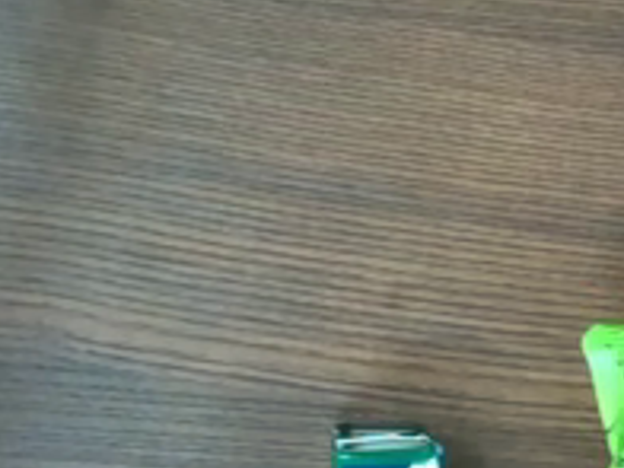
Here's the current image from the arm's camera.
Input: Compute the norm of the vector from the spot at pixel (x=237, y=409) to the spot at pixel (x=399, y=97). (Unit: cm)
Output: Roughly 9.1 cm in a straight line.
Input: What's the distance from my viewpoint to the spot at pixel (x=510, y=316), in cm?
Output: The depth is 27.2 cm.
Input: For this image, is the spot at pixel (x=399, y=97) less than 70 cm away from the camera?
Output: yes
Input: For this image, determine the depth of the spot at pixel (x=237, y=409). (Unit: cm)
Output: The depth is 27.2 cm.
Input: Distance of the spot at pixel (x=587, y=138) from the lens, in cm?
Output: The camera is 27.4 cm from the spot at pixel (x=587, y=138).
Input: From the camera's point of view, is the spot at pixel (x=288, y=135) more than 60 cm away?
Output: no
